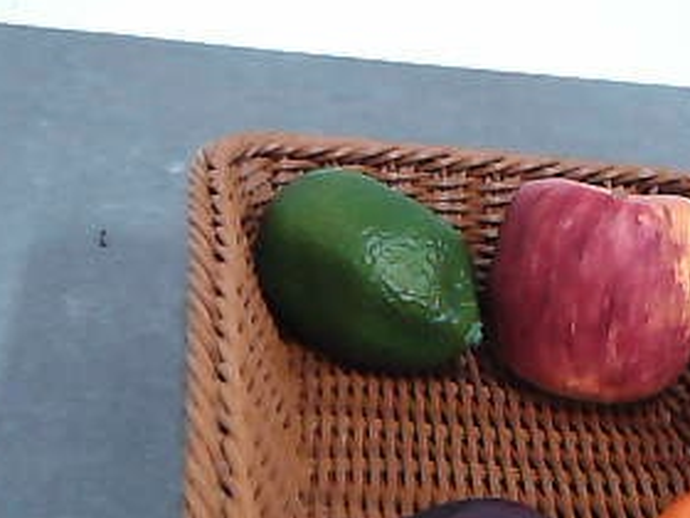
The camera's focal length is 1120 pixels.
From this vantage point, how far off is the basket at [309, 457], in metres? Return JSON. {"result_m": 0.329}
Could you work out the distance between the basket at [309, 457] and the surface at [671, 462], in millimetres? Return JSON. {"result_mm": 116}
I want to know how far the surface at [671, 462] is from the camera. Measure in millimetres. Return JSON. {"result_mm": 352}
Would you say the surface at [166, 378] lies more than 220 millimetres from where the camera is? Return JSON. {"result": true}
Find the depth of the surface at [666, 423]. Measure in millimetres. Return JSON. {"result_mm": 376}
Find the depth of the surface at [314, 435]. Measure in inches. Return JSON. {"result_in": 13.4}
